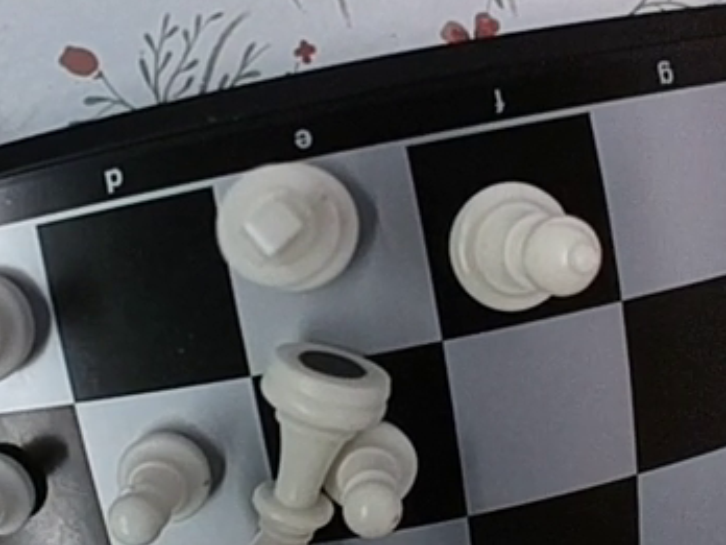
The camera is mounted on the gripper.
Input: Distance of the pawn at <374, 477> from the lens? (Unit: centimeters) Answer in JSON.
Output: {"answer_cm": 9.9}
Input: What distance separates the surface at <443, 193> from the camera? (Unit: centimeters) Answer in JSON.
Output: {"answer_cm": 11.2}
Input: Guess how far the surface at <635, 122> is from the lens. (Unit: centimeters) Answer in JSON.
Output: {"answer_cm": 11.3}
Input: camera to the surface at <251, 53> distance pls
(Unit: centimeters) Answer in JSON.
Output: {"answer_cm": 12.6}
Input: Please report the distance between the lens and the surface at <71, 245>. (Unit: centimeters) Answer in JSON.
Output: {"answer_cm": 11.1}
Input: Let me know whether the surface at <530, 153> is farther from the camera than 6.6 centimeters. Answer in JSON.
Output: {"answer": true}
